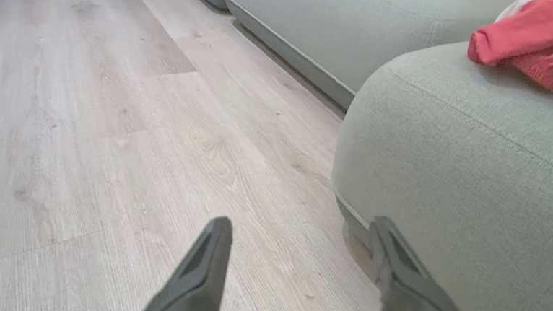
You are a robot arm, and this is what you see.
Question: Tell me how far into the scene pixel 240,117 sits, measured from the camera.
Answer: 100.2 cm

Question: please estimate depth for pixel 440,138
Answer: 39.6 cm

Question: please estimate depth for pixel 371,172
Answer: 49.4 cm

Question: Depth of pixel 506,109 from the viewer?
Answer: 36.6 cm

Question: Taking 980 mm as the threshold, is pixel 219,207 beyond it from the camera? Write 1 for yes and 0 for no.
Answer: 0

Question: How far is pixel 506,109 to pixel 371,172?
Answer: 18.9 cm

